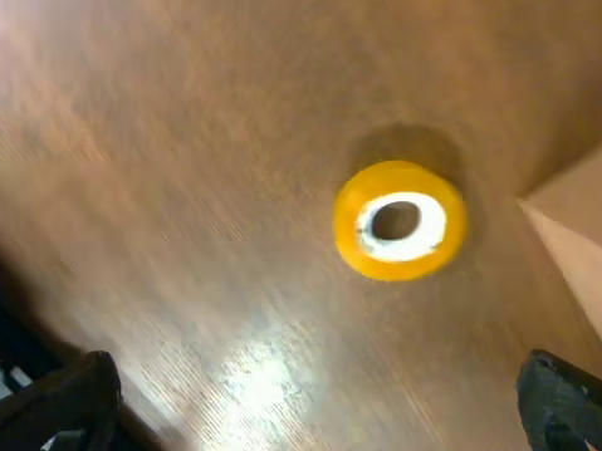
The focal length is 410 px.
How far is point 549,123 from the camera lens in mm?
181

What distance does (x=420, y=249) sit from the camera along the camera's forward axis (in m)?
0.184

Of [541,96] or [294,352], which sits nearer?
[541,96]

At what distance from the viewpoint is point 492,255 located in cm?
20.2

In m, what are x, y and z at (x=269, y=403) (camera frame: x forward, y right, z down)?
(0.236, -0.018, 0.103)

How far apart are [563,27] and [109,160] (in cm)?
20.9

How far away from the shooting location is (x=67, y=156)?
192 mm

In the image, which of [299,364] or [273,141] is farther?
[299,364]

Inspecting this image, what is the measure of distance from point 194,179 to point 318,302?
8.8cm

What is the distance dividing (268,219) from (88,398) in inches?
4.85

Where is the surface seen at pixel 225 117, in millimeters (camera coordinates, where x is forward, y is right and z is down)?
(185, -33, -48)

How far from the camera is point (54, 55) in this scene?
17.8 centimetres

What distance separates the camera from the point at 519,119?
0.592 feet

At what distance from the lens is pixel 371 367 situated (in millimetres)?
226

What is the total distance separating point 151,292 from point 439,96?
0.170 m

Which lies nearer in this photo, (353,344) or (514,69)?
(514,69)

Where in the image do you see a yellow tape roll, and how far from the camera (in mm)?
[400, 221], 198 mm

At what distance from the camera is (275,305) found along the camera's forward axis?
0.215 m
